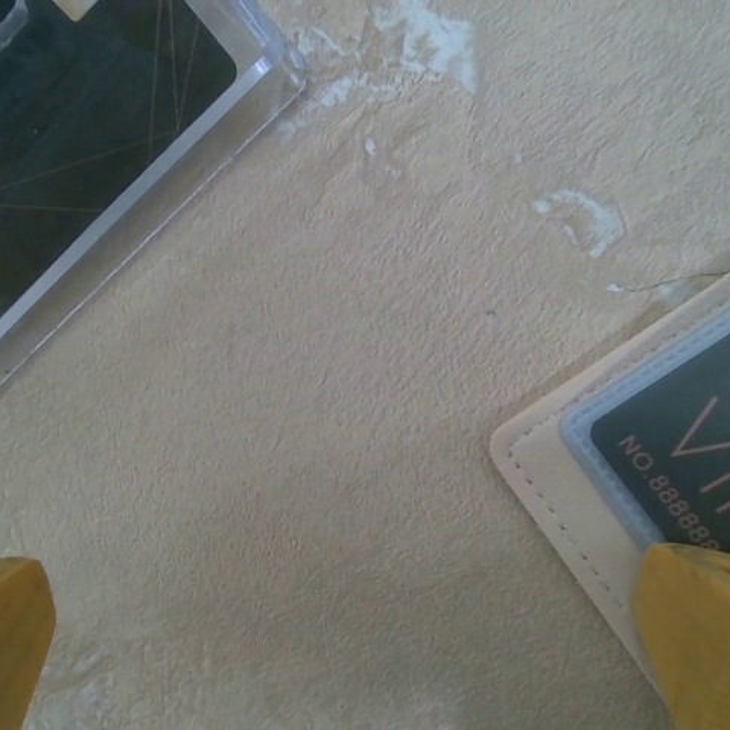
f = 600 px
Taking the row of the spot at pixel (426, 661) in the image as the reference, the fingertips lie above it.
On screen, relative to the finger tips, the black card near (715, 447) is higher.
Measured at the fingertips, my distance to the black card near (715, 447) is 6.2 centimeters.
